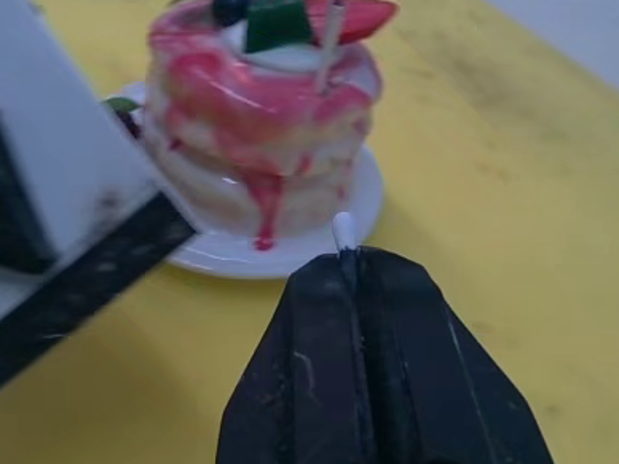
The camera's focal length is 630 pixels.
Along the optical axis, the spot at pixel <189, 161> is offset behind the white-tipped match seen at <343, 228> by 99 mm.
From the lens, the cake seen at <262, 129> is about 199 mm away.
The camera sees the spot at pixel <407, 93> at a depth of 352 mm.
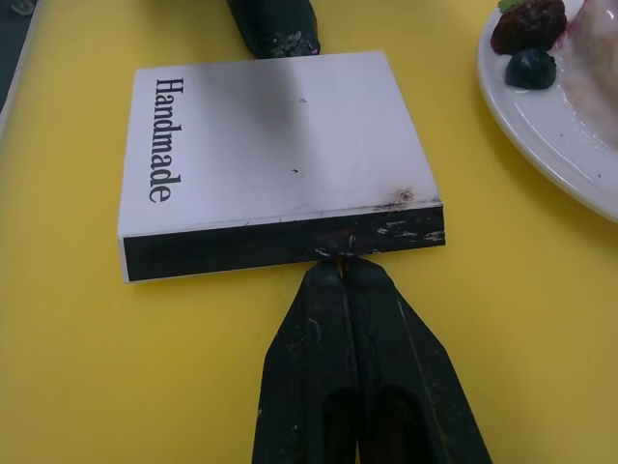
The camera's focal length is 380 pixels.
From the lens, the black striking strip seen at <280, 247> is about 98 mm away.
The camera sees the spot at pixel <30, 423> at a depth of 85 mm.
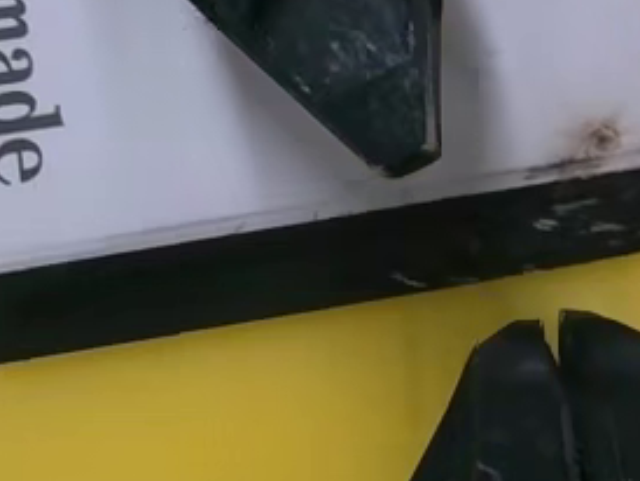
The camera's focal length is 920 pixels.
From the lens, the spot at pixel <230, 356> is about 109 mm away.
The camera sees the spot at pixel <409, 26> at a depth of 77 mm.
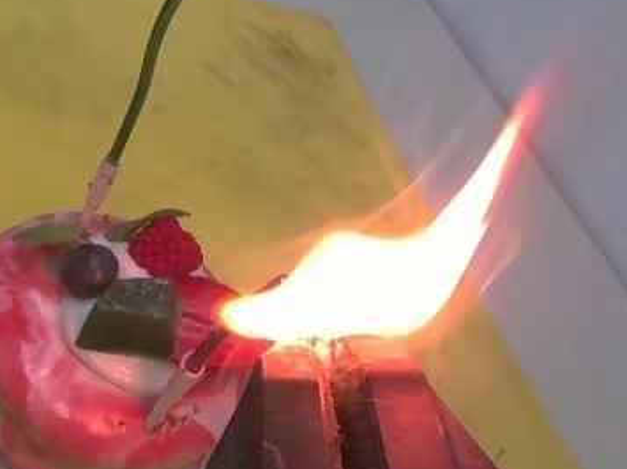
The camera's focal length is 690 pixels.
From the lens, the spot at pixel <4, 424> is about 167 mm away.
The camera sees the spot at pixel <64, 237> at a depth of 186 mm.
